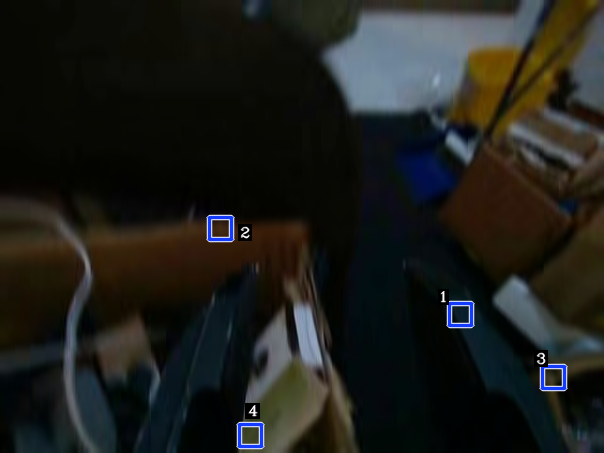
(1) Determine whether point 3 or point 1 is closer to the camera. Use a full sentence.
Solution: The nearer to the camera, of point 3 and point 1, is point 1.
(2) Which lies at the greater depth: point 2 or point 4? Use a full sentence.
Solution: Comparing point 2 with point 4, the object at greater depth is point 2.
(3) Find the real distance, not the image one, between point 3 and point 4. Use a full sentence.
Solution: The distance separating point 3 and point 4 is roughly 40.3 cm.
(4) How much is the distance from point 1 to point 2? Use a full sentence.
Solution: Point 1 and point 2 are 29.0 cm apart.
